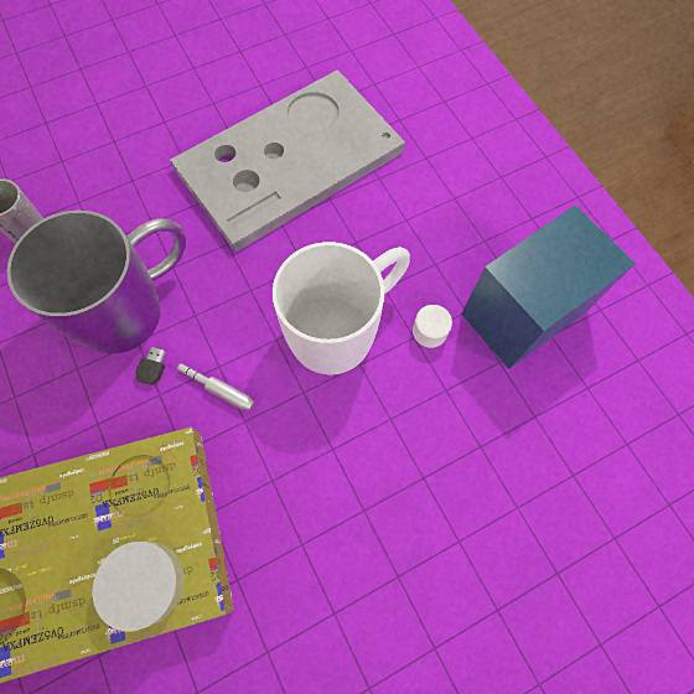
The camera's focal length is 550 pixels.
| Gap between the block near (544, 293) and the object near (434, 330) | 1.8 cm |
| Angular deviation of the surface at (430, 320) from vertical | 90° |
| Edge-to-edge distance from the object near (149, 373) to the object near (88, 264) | 1.0 cm |
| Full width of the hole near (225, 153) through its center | 2.0 cm |
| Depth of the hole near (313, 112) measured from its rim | 0.4 cm |
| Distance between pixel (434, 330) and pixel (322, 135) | 22.7 cm |
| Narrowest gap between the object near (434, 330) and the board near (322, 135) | 14.9 cm |
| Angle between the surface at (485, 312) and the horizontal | 90° |
